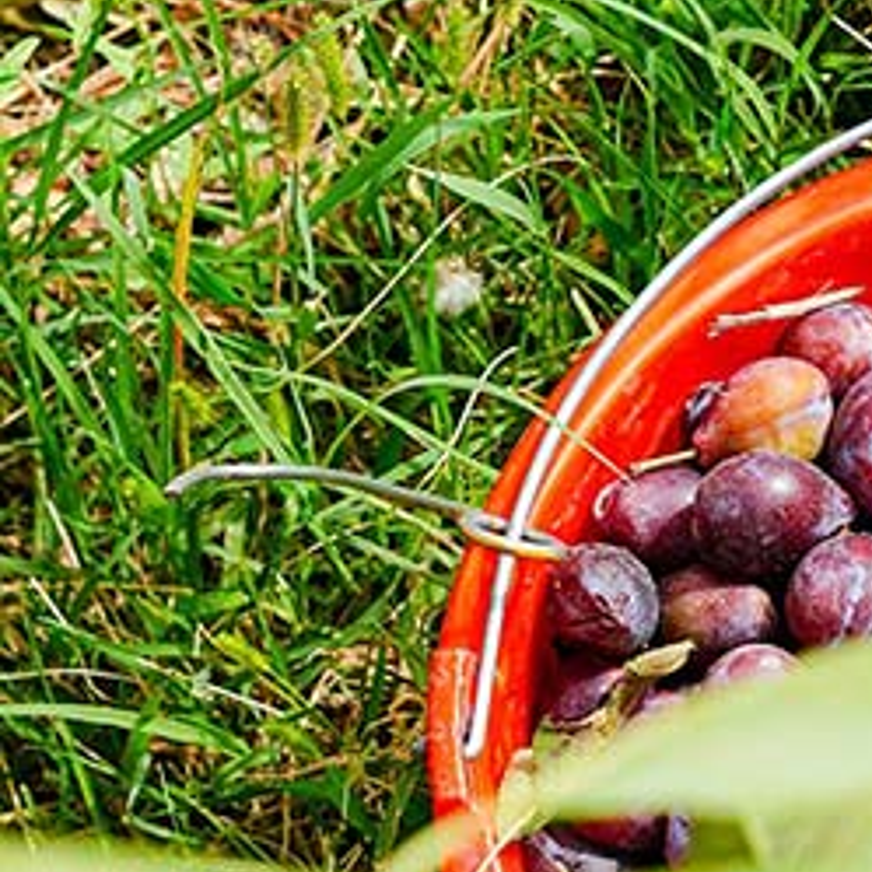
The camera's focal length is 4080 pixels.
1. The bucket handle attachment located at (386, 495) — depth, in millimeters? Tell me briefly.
The depth of the bucket handle attachment located at (386, 495) is 1016 mm.
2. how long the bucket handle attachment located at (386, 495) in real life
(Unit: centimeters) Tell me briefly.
The overall length of the bucket handle attachment located at (386, 495) works out to 9.5 cm.
